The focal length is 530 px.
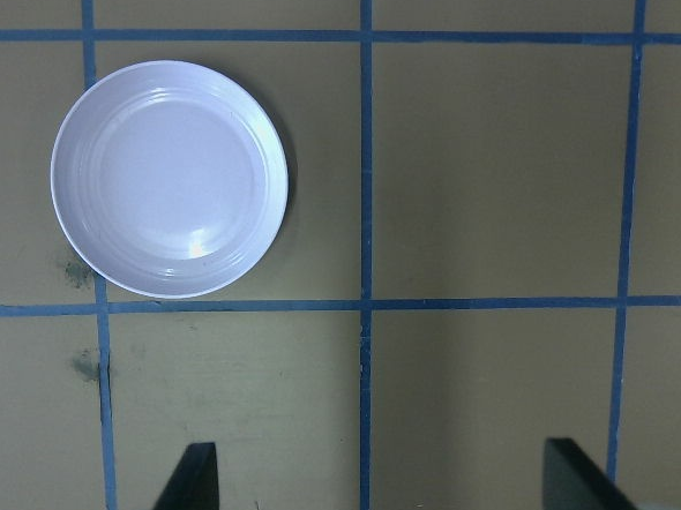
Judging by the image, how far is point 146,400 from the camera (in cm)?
49.4

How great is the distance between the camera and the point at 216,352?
0.491 metres

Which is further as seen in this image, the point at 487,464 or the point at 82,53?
the point at 487,464

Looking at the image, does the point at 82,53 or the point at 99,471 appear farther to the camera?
the point at 99,471

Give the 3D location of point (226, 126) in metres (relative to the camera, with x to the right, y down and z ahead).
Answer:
(-0.100, -0.113, 0.467)

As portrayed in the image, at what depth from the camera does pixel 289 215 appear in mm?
481

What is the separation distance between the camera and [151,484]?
1.647ft

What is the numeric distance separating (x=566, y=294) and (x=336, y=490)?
285 millimetres

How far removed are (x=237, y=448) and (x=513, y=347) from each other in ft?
0.905

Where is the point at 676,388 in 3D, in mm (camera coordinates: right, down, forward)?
(323, 128, 510)

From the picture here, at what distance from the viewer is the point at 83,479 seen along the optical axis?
1.638 feet

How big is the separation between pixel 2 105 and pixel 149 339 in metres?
0.242

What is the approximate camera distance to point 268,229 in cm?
46.3

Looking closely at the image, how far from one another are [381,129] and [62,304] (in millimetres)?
328

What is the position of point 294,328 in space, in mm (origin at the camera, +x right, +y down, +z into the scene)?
(-42, 68, 492)

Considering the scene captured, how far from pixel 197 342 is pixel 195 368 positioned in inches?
0.99

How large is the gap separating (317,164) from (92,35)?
22.4 centimetres

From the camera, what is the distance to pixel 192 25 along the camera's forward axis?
0.462 meters

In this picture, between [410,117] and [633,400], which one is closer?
[410,117]

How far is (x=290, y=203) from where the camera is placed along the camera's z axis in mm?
480

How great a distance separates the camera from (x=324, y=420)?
0.501 metres
